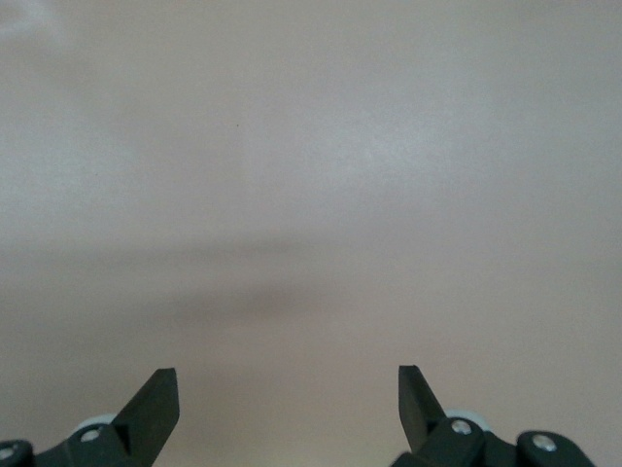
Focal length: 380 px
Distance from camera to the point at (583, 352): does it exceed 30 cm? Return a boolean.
True
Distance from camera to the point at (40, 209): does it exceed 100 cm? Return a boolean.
False
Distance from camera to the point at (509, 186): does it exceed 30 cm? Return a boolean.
True
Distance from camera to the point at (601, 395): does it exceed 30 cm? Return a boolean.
True
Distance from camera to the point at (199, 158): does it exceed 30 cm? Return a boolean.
True
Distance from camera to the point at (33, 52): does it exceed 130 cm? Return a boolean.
False
